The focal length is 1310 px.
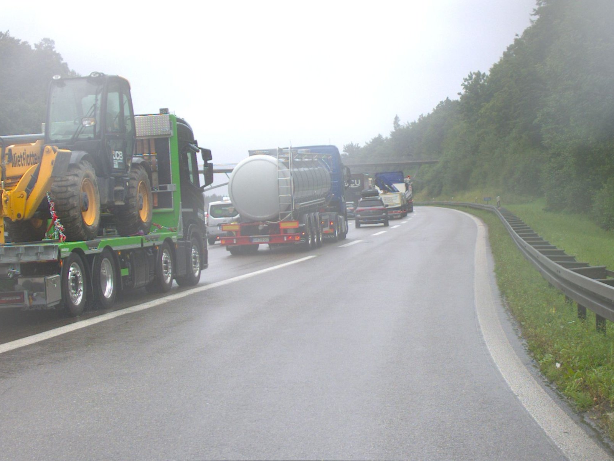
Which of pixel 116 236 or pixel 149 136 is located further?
pixel 149 136

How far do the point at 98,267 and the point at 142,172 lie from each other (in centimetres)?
340

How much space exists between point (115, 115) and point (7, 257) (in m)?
5.82

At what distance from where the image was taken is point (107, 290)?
18890mm

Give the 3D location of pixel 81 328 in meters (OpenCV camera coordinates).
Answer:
(-2.75, 1.18, 15.97)

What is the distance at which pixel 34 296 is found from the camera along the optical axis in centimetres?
1641

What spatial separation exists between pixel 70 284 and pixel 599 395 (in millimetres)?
9105

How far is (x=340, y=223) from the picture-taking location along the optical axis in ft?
151

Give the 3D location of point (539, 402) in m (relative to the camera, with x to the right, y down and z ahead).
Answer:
(1.78, 1.30, 10.11)

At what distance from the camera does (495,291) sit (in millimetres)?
21964

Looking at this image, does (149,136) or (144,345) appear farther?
(149,136)

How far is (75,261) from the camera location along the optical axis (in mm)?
17563

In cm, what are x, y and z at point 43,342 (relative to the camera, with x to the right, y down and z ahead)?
(-288, 122, 1437)

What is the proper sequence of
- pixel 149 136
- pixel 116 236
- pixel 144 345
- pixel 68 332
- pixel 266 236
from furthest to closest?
1. pixel 266 236
2. pixel 149 136
3. pixel 116 236
4. pixel 68 332
5. pixel 144 345

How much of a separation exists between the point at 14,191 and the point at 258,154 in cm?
2162

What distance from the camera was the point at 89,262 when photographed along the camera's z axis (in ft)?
60.0

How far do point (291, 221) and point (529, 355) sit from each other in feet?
84.7

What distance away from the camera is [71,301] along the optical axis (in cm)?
1747

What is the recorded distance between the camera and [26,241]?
63.1ft

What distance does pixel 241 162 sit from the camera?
3946cm

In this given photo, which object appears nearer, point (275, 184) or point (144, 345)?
point (144, 345)

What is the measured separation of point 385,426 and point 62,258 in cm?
923

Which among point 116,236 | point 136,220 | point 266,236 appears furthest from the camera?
point 266,236
